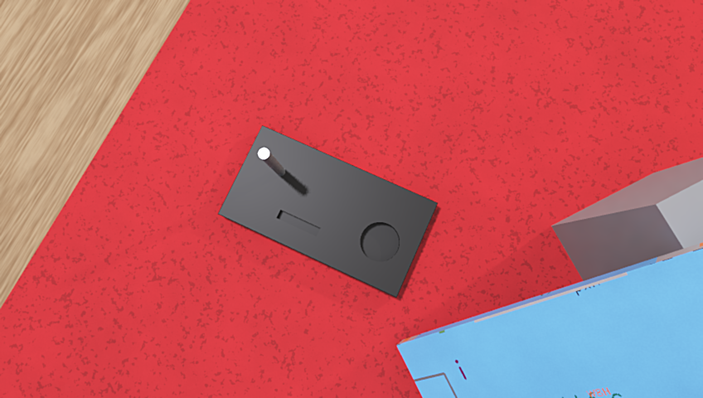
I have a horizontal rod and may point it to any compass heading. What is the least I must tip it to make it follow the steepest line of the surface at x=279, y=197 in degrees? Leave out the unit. 0
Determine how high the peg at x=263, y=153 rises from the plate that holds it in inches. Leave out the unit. 2.0
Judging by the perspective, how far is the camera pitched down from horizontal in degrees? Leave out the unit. 81
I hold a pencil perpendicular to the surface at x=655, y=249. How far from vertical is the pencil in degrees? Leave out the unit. 90
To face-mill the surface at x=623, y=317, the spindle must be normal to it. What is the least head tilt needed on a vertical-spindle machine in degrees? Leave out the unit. 41
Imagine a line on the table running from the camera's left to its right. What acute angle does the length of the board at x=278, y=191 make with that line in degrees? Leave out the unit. 25
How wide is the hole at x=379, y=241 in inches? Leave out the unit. 1.1
